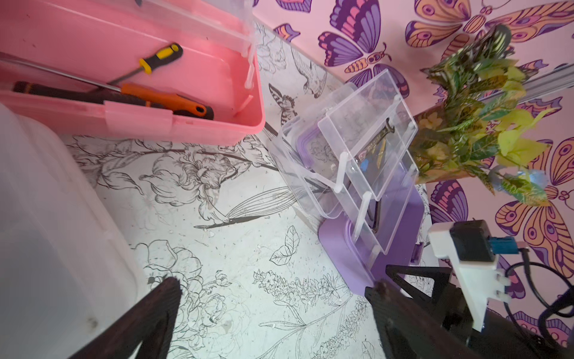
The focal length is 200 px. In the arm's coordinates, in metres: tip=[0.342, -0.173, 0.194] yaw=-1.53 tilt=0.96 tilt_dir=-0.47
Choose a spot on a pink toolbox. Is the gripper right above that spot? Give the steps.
Pink toolbox: at (130, 124)
Spot straight below the gripper: (189, 265)
Error right in the image ≈ -0.079 m
Error up in the image ≈ 0.111 m
Image right, in the arm's axes = (cos(yaw), sin(yaw)) = (cos(-1.53), sin(-1.53)) = (0.041, -0.999)
Image up, in the arm's axes = (-sin(yaw), cos(yaw)) = (0.999, 0.041)
Move = error right * image right + error up * image up = -0.079 * (0.041, -0.999) + 0.111 * (0.999, 0.041) = (0.108, 0.083) m
Goal = tip + move = (0.342, -0.173) + (0.108, 0.083) = (0.450, -0.090) m
Distance to move = sqrt(0.108^2 + 0.083^2) = 0.136 m
Lined up (within 0.02 m)? 0.136 >= 0.02, so no
